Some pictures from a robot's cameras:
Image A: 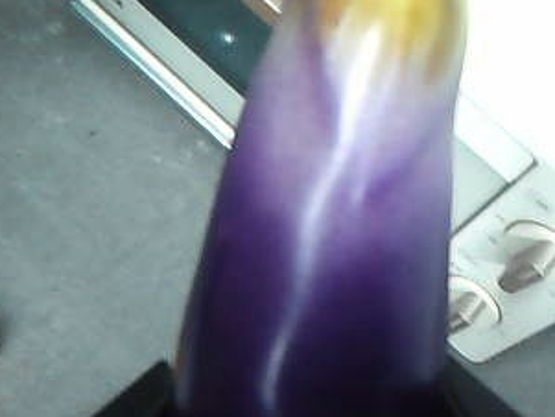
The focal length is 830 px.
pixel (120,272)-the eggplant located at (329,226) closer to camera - The eggplant located at (329,226).
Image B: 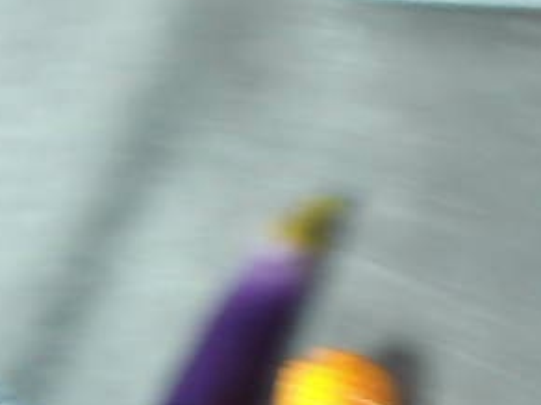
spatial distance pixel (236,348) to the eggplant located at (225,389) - 0.8 inches.
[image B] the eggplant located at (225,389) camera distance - 16.3 inches.
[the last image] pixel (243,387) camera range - 16.6 inches.
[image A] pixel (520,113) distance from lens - 13.5 inches.
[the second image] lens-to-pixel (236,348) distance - 16.7 inches.
